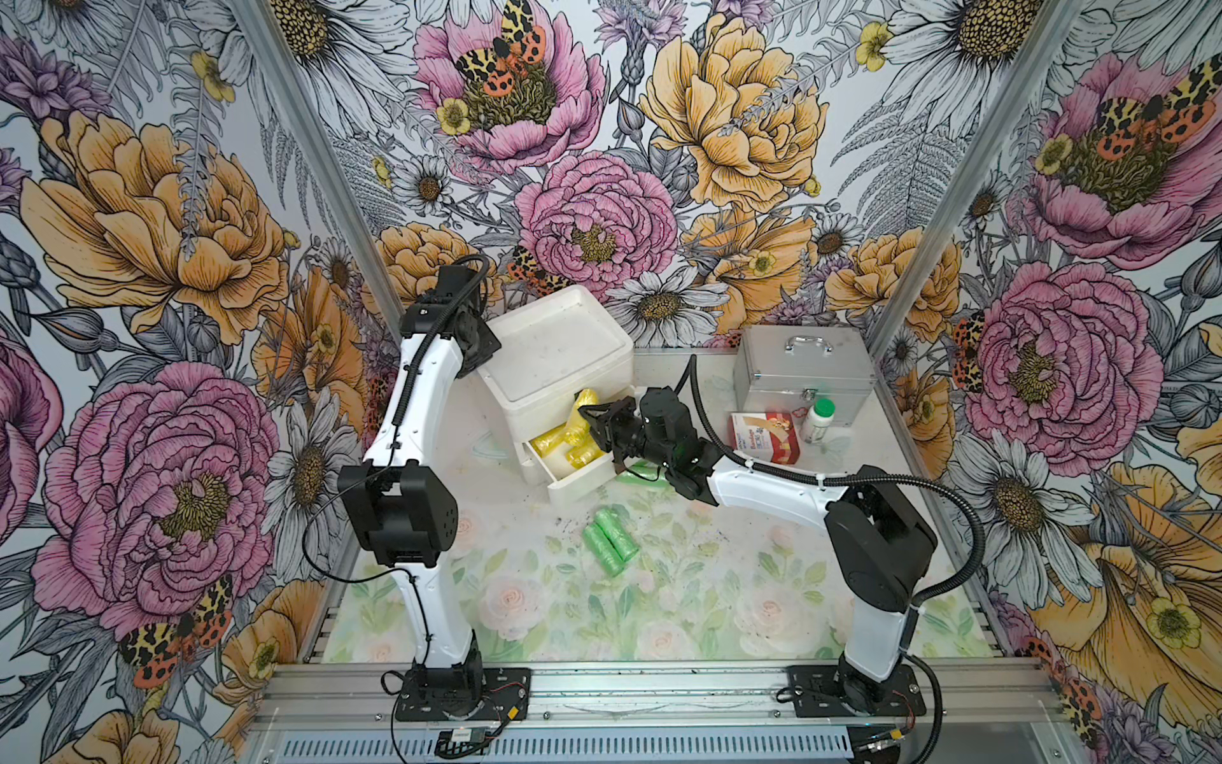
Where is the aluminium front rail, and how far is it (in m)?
(725, 697), 0.767 m
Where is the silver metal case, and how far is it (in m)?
(774, 375), 1.002 m
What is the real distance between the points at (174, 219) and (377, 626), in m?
0.67
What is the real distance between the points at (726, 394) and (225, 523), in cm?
95.3
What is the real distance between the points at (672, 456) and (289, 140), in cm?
83.5
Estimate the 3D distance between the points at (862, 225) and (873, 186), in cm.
8.4
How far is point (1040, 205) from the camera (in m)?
0.78
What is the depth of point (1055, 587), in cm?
75.8
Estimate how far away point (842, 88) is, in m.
0.82
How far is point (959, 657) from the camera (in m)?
0.80
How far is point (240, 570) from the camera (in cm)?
71.1
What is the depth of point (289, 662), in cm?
82.3
